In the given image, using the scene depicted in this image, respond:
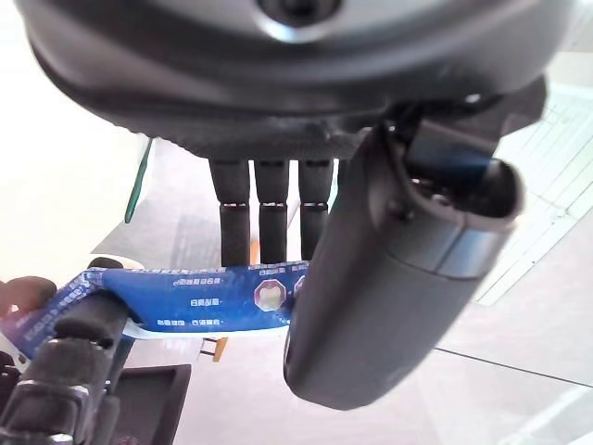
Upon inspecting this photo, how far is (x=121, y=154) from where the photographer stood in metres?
0.435

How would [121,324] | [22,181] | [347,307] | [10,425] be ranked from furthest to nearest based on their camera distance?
[22,181]
[121,324]
[10,425]
[347,307]

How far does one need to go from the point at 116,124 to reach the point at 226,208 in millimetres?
98

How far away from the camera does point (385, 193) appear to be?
0.051 metres

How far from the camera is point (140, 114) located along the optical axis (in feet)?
0.171

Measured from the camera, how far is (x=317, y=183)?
0.149 meters

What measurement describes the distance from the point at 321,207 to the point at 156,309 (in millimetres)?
99

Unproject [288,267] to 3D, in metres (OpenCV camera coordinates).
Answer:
(-0.004, 0.017, 0.140)

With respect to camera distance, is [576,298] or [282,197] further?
[576,298]

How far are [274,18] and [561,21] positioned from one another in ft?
0.132

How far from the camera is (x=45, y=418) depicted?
9.1 centimetres

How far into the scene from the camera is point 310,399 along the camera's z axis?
8.8 cm

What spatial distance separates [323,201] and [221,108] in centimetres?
11.2

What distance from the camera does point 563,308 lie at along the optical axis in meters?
0.709

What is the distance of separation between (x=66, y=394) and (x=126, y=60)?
4.47 inches

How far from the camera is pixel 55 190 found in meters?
0.301

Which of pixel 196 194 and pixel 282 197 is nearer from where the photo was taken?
pixel 282 197

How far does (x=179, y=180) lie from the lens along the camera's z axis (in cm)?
57.2

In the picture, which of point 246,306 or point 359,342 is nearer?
point 359,342

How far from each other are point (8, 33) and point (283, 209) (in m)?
0.394

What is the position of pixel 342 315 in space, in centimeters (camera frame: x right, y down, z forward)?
(1.0, 1.9, 6.4)

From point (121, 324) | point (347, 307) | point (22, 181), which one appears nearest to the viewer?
point (347, 307)

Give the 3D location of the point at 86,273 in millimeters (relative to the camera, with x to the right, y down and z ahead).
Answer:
(-108, 21, 144)
